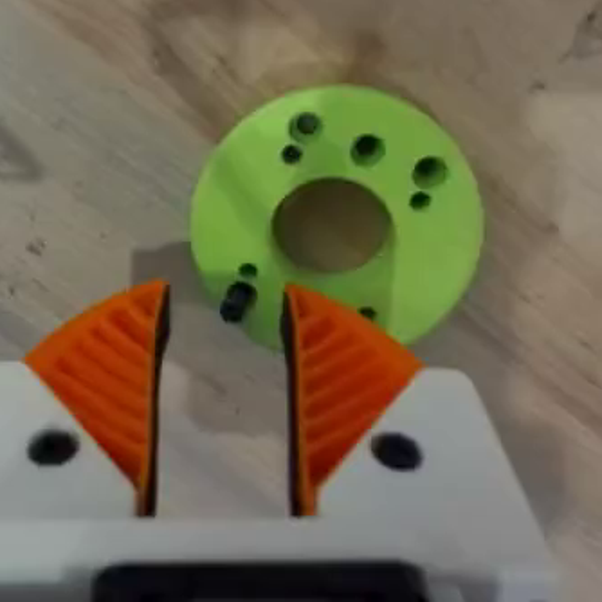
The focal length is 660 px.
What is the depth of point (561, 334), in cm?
22.0
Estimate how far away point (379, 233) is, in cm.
21.8
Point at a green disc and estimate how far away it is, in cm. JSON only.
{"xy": [332, 134], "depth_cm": 18.7}
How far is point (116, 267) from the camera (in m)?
0.24
